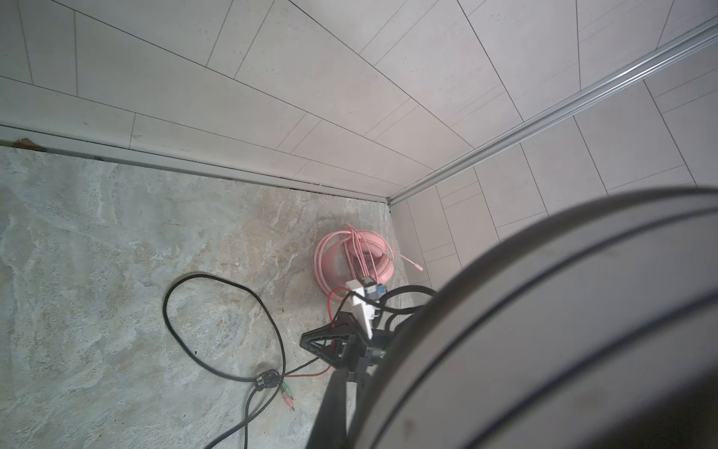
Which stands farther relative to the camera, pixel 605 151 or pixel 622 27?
pixel 605 151

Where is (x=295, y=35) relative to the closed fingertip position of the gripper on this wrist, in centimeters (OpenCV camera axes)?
(-6.8, -30.3, 23.9)

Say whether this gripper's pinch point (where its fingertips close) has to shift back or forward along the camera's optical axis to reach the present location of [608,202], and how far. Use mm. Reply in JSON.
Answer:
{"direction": "back", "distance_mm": 40}

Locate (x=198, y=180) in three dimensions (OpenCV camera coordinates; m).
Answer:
(-0.287, -0.104, 0.484)

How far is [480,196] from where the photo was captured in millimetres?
799

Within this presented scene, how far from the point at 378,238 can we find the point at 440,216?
0.338 meters

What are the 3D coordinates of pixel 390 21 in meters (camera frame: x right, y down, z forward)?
(0.060, -0.279, 0.346)

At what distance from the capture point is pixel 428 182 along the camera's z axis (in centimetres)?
90.2

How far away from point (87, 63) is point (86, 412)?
1.304 ft

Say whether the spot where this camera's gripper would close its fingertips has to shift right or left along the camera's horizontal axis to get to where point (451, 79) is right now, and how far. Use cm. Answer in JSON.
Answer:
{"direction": "right", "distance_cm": 19.9}

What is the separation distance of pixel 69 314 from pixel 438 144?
80.4 centimetres

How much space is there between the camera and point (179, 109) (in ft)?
1.294

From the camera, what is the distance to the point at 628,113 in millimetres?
577

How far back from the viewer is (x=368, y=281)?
41.1 centimetres

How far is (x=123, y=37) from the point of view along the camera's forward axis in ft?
0.944

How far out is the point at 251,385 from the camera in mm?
444

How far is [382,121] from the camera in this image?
1.808 ft

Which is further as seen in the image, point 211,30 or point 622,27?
point 622,27

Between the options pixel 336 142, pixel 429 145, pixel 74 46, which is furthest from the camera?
pixel 429 145

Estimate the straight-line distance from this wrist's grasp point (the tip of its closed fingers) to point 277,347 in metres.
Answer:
0.451

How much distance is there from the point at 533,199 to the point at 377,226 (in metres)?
0.454

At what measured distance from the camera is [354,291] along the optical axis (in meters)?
0.404

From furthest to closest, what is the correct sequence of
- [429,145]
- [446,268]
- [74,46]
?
[446,268], [429,145], [74,46]

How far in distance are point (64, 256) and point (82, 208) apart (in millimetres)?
68

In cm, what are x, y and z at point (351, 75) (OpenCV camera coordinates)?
(0.7, -25.3, 41.4)

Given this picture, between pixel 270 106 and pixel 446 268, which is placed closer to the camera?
pixel 270 106

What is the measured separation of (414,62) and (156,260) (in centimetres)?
51.8
